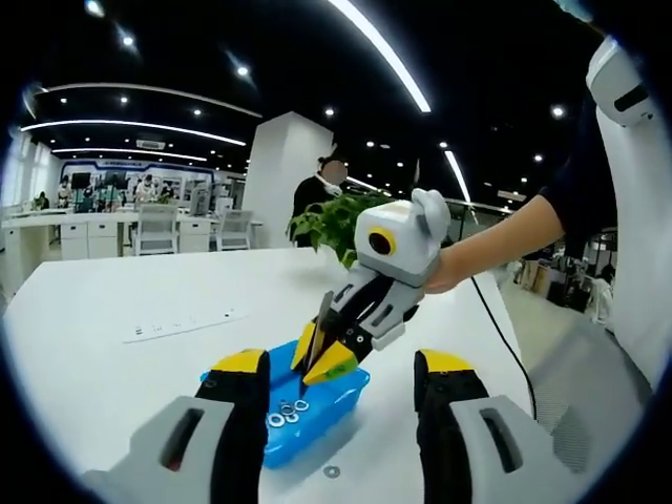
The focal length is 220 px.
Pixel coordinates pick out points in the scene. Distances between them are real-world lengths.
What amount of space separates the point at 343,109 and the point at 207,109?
99.70 inches

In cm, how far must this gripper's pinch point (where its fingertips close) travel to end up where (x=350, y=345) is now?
5.5

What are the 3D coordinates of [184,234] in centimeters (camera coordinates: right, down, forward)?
(-170.3, -19.1, 197.9)

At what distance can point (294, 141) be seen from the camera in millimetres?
3080

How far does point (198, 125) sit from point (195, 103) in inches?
36.21

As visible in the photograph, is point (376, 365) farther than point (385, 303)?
Yes

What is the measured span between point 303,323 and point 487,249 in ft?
1.212

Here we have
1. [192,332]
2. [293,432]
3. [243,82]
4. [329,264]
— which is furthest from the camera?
[243,82]

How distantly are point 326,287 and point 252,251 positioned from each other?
53.8 cm

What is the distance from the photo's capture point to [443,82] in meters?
1.964

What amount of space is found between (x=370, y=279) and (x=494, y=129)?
13.407ft

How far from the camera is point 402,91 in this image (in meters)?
2.408

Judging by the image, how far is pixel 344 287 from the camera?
0.218m

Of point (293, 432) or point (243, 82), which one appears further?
point (243, 82)

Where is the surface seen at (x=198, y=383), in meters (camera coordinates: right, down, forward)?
(-0.186, 0.173, 0.209)

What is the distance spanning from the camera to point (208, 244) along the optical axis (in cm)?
224.8

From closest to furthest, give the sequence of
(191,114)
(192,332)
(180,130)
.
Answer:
1. (192,332)
2. (191,114)
3. (180,130)

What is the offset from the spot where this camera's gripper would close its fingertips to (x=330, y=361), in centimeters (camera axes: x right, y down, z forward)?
(-1.2, 2.8, 4.4)

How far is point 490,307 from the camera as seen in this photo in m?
0.679

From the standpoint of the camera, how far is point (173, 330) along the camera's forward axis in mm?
298

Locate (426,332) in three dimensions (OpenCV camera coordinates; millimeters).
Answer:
(201, 187, 466)

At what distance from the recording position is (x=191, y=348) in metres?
0.273

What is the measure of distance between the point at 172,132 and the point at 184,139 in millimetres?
408

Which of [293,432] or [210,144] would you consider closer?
[293,432]

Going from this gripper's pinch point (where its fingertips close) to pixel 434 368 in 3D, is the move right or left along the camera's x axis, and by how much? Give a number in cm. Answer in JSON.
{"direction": "right", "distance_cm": 3.8}

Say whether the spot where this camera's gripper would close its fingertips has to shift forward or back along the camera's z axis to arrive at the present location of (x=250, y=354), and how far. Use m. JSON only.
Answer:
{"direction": "back", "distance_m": 0.023}

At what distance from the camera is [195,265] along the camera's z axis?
672mm
